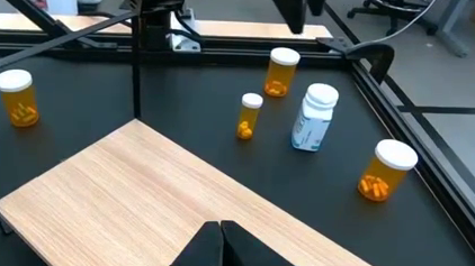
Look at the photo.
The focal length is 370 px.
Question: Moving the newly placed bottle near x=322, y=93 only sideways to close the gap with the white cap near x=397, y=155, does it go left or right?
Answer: right

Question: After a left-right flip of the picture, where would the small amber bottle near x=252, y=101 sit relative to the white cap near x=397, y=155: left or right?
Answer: right

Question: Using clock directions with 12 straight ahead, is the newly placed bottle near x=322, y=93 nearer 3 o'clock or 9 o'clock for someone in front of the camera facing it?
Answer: 9 o'clock

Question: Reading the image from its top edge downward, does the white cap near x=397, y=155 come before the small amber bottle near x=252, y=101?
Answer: no

